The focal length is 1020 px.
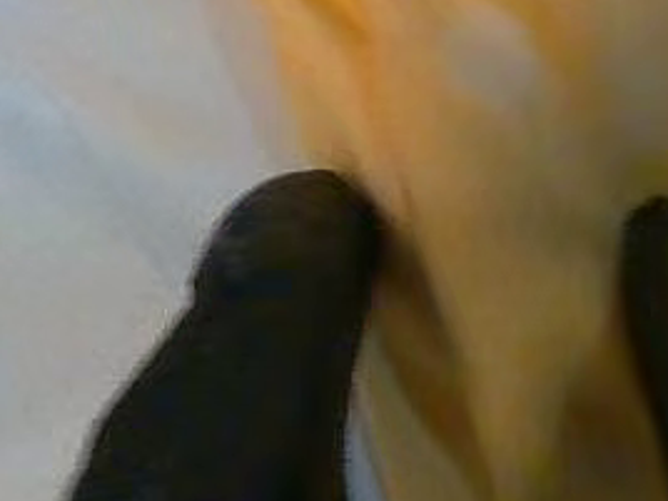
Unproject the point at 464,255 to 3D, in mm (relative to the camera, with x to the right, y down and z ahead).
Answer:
(12, 0, 91)

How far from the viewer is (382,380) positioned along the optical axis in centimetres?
10.2

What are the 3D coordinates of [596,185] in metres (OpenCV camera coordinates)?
(0.023, -0.006, 0.089)

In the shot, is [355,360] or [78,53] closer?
[355,360]

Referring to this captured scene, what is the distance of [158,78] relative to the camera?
11.0 centimetres

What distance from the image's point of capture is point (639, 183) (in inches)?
3.54

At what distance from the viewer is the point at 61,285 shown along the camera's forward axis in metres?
0.11

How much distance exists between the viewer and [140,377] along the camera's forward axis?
0.245 feet

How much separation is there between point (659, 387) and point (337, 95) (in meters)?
0.04

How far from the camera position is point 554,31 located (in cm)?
8.7

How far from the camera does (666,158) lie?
9.0 cm

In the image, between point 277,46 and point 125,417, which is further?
point 277,46

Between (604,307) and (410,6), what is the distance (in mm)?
32

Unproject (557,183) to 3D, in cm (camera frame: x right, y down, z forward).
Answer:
(2.0, -0.6, 8.9)

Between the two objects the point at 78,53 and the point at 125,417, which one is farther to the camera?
the point at 78,53

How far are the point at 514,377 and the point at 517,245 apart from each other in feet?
0.04

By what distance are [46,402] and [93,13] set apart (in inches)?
1.65

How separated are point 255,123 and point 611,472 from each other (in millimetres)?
49

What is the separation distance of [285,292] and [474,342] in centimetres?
2.2

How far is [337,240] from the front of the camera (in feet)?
0.29

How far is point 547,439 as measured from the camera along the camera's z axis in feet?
0.30
